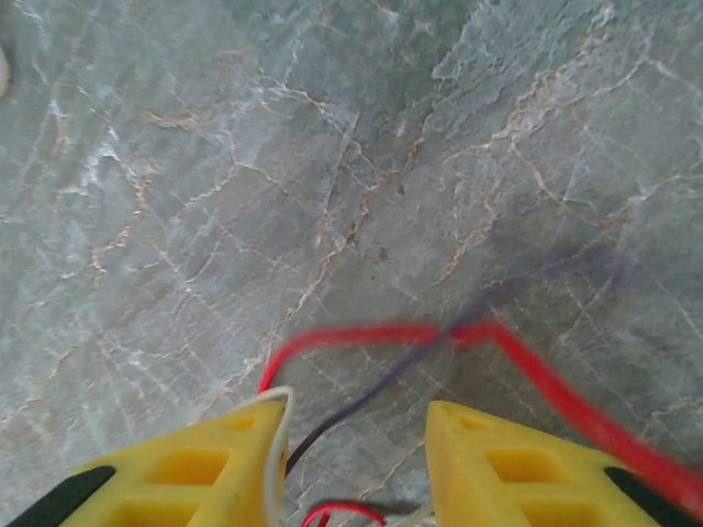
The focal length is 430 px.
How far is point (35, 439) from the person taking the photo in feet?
0.554

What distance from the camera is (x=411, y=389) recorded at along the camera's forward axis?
0.352 ft

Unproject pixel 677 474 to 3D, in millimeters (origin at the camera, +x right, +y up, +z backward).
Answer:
(65, -44, -86)

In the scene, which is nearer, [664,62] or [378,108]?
[664,62]

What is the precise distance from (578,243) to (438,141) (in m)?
0.039

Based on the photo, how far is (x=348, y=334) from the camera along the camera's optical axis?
0.113 m

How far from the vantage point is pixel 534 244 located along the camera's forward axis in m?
0.095

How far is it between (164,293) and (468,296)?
96 mm

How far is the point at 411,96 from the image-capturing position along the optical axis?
104 mm

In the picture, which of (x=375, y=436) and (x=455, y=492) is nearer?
(x=455, y=492)

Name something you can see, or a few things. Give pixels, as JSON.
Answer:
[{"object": "dark cable", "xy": [358, 405]}, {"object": "red cable", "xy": [374, 333]}]

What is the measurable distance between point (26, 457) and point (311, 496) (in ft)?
0.429

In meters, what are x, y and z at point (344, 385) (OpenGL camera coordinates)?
(-0.003, -0.034, -0.115)

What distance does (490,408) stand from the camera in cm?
10.0

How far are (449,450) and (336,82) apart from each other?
0.295ft

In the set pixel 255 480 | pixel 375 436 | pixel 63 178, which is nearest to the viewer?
pixel 255 480

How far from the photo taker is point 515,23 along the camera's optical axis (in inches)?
3.70

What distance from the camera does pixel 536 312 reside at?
95mm
